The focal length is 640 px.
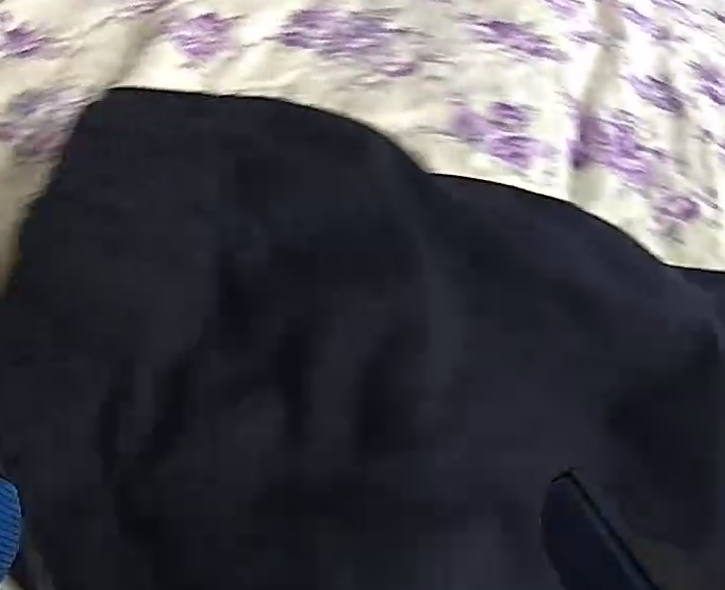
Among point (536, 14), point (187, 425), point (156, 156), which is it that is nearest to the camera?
point (187, 425)

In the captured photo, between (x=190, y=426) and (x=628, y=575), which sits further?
(x=190, y=426)

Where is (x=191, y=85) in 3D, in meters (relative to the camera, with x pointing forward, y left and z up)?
(0.271, 0.075, 0.095)

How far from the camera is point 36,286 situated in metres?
0.14

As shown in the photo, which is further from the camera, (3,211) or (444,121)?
(444,121)

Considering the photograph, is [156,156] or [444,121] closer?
[156,156]

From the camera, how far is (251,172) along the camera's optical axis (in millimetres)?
164

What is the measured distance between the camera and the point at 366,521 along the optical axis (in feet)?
0.46

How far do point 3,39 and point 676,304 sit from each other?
0.34 meters

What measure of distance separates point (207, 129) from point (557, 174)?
158mm

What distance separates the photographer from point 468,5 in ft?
1.16

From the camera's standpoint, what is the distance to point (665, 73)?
0.37m

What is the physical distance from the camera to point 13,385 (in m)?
0.13

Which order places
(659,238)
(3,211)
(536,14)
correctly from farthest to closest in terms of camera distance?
(536,14) → (659,238) → (3,211)

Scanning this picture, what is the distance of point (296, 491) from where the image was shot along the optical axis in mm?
140

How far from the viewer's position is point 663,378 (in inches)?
6.38

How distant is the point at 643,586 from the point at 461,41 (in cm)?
29.7

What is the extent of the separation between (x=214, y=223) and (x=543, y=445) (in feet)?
0.33

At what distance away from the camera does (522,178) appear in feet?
0.82

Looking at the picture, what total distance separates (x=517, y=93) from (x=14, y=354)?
0.811 ft

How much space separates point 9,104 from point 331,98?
14.9cm

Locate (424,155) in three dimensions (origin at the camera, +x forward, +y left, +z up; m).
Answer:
(0.247, -0.025, 0.054)

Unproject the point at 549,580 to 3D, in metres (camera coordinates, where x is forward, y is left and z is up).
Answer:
(0.139, -0.047, -0.068)
